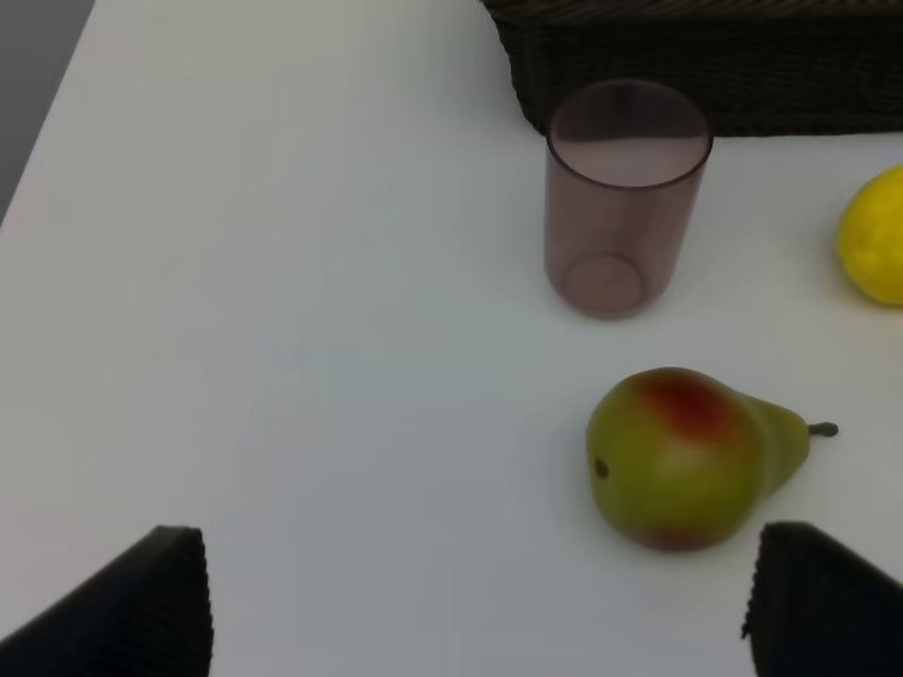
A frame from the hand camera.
### What's the camera depth reading for the pear? Tell me briefly.
10.8 inches.

### Set the gripper width for the pear: how wide is it? Answer in a sentence.
My estimate is 2.4 inches.

